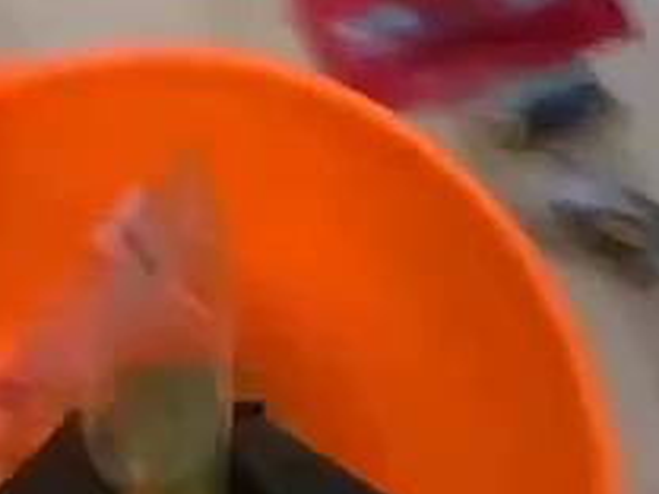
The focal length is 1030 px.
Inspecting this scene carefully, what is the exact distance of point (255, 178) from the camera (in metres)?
0.217

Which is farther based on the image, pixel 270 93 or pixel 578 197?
pixel 578 197

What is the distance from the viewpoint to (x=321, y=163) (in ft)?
0.690

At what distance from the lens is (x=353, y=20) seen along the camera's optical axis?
343 mm

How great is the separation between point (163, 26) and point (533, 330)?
176 millimetres

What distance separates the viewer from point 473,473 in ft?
0.703

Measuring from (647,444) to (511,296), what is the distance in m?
0.143

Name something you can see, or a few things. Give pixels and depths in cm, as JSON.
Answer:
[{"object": "pale green-yellow wrapped candy", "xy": [156, 356], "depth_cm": 9.9}]

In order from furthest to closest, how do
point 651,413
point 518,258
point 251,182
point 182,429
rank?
1. point 651,413
2. point 251,182
3. point 518,258
4. point 182,429

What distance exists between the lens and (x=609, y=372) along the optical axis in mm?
327

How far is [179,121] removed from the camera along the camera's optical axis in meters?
0.208

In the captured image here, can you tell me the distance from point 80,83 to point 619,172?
0.211 m

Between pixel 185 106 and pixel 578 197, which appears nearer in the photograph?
pixel 185 106

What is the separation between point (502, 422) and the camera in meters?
0.207

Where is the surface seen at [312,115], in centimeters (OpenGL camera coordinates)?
(-0.4, 2.5, -20.3)

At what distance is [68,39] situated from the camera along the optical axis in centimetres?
31.3

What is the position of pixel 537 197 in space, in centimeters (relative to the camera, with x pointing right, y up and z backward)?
(6.1, 1.5, -34.1)
